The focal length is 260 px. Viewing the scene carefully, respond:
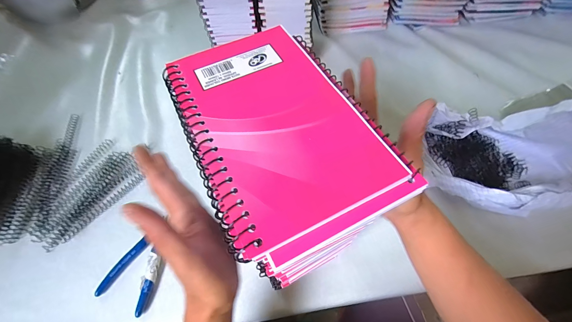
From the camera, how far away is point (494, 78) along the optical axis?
1.792 feet

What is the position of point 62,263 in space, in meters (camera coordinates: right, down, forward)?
(-0.312, 0.143, 0.369)

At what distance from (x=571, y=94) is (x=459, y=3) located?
29.9cm

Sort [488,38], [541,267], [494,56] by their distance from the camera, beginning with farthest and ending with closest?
1. [488,38]
2. [494,56]
3. [541,267]

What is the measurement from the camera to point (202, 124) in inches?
5.40

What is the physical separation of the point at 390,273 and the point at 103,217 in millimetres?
428

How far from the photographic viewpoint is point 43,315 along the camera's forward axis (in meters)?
0.333

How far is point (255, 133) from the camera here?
0.438ft

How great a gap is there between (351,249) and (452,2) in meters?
0.622

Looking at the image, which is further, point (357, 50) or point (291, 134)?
point (357, 50)

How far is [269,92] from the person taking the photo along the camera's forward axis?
149 millimetres

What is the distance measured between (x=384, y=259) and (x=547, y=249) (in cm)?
23.8

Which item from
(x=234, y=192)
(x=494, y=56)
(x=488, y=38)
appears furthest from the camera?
(x=488, y=38)

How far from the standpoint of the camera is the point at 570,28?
679 millimetres

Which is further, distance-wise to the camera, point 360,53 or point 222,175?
point 360,53

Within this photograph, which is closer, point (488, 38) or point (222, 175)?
point (222, 175)

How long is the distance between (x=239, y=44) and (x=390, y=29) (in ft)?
1.939

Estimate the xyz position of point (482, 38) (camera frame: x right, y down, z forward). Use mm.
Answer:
(475, -296, 638)

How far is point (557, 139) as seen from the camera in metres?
0.384

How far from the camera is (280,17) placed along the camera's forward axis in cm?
47.2

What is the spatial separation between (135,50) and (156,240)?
0.589m

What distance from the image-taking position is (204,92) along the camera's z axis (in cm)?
15.0

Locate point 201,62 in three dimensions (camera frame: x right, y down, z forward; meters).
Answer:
(-0.052, -0.060, 0.162)
